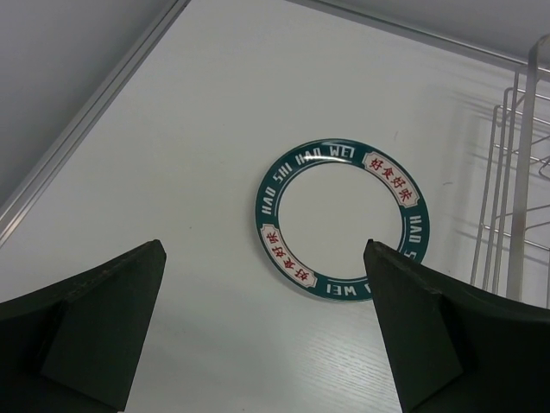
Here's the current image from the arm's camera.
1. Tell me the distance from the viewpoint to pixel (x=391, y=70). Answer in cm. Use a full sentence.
The photo places pixel (x=391, y=70) at a depth of 46.0 cm.
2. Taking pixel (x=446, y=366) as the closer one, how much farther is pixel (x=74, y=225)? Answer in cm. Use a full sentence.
The camera's distance to pixel (x=74, y=225) is greater than its distance to pixel (x=446, y=366) by 26.8 cm.
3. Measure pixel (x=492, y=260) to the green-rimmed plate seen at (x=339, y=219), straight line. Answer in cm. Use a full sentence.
Going straight from pixel (x=492, y=260) to the green-rimmed plate seen at (x=339, y=219) covers 16.6 cm.
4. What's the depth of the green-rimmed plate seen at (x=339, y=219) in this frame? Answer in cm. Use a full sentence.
The distance between the lens and the green-rimmed plate seen at (x=339, y=219) is 36.2 cm.
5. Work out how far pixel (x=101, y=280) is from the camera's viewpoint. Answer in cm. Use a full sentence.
The camera's distance to pixel (x=101, y=280) comes out to 9.9 cm.
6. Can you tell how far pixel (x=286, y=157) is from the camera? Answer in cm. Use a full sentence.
Pixel (x=286, y=157) is at a depth of 37.8 cm.
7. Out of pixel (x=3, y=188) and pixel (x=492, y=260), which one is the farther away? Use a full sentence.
Depth comparison of pixel (x=3, y=188) and pixel (x=492, y=260): the farther is pixel (x=3, y=188).
